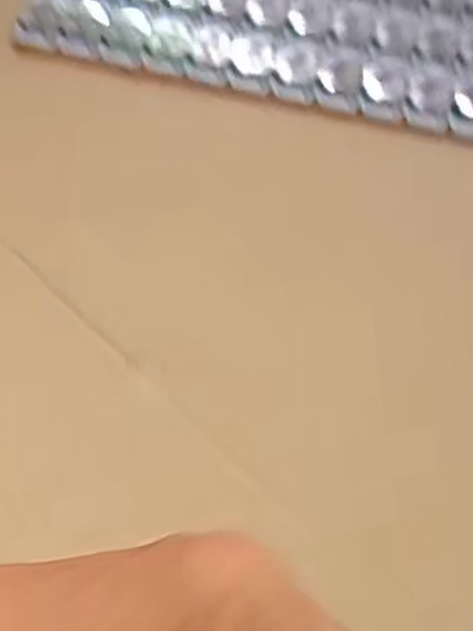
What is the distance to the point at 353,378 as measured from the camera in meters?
0.363

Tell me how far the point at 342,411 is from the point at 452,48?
6.21 inches

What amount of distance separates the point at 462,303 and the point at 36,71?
0.199 m

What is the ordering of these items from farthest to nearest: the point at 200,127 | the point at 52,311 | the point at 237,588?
the point at 200,127 > the point at 52,311 > the point at 237,588

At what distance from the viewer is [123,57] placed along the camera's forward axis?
35.5 centimetres

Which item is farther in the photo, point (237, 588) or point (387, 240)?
point (387, 240)

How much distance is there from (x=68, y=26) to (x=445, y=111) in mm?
158

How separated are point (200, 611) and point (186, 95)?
245 mm

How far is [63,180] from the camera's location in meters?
0.327

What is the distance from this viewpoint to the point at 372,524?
14.34 inches

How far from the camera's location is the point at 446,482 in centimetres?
36.1

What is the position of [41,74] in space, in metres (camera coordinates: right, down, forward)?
(-0.080, -0.097, 0.345)

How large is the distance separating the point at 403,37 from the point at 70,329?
18.8cm

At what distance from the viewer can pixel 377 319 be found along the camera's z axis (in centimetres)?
35.8

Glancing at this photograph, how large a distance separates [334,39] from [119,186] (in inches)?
4.36

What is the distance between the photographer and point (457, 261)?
13.75 inches

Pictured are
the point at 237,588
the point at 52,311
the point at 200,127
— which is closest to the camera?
the point at 237,588

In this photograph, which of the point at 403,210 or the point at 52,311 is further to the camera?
the point at 403,210

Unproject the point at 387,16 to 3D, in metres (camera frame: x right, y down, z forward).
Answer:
(0.063, -0.125, 0.373)

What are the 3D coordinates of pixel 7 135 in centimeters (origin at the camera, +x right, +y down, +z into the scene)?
(-9.1, -7.0, 33.0)

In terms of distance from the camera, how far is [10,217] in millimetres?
317

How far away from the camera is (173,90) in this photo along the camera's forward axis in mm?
349
